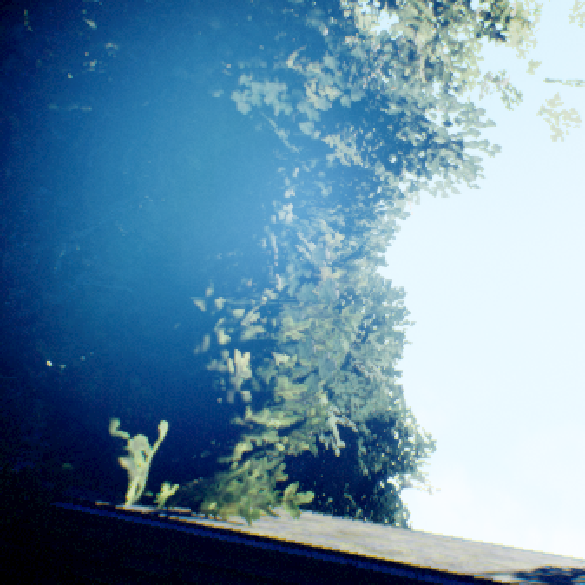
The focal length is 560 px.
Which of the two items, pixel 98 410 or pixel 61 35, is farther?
pixel 98 410

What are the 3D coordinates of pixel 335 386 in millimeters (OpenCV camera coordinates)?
(1474, 2968, 18334)

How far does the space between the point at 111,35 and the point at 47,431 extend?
24.1 feet

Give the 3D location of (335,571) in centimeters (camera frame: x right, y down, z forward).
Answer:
(62, 363, 771)

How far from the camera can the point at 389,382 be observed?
26.3 metres

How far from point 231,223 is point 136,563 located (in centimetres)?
584

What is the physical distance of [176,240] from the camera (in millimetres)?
11712

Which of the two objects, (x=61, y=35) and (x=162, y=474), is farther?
(x=162, y=474)

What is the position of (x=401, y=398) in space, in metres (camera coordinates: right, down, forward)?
(5.12, 4.81, 25.80)

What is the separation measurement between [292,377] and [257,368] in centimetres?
210

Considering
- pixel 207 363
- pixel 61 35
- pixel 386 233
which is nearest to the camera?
pixel 61 35

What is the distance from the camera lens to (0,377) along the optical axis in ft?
34.8

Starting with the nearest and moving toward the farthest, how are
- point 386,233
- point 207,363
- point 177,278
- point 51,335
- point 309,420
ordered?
point 207,363 < point 177,278 < point 309,420 < point 51,335 < point 386,233

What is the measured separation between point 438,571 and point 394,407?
19650 millimetres

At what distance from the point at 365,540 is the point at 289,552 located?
178 centimetres

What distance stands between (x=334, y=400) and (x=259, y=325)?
31.8 feet

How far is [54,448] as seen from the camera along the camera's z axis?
11.6 metres

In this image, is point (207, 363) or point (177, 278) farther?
point (177, 278)

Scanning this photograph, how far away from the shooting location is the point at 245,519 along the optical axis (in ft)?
29.4

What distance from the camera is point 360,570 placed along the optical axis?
6.74 m

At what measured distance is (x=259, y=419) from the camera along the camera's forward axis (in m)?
10.5

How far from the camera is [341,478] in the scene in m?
24.0

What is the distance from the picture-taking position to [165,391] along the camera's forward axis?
10.2m
